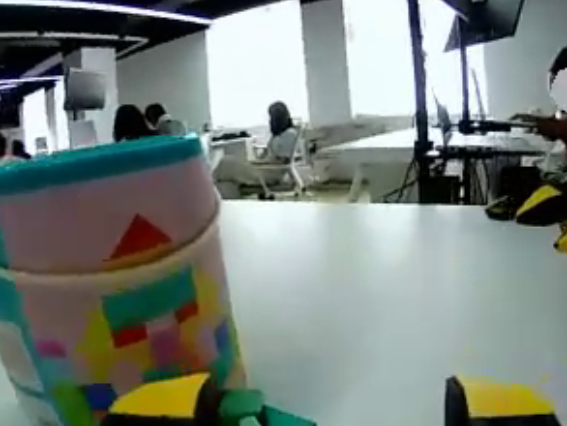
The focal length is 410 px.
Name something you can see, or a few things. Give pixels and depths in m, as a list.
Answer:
- white table [449,293]: 0.426 m
- pole [418,66]: 1.056 m

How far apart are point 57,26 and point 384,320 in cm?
579.8

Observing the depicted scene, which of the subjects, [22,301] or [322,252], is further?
[322,252]

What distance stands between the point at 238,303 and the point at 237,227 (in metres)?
0.34

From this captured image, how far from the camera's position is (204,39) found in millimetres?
5372

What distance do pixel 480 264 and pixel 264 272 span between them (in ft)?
0.96

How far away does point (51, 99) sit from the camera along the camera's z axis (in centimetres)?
533.8

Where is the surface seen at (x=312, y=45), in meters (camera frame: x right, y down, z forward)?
(0.345, -2.148, 4.918)

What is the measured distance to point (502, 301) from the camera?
0.39 m

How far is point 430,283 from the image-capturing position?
456mm

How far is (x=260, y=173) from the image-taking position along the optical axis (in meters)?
3.29

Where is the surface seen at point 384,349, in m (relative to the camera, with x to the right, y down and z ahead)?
(0.088, 0.123, 0.343)

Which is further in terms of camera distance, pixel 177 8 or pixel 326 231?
pixel 177 8

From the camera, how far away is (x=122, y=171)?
0.20 metres

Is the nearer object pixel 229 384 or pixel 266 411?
pixel 266 411

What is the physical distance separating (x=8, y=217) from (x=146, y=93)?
6.38 meters

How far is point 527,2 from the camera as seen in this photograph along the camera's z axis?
11.127 ft

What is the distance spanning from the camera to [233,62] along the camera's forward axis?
5394mm
